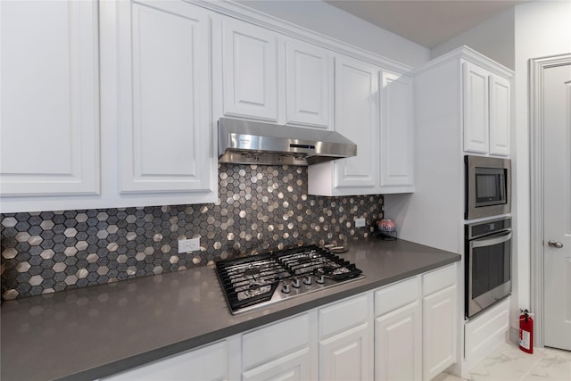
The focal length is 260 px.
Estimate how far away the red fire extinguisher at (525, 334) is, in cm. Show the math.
Edges: (526, 309), (526, 352)
Physical span ≈ 35.5 cm
Apparent span = 352 − 309 = 43 px
Depth = focal length × physical span / apparent span = 260 × 35.5 / 43 = 214.7 cm
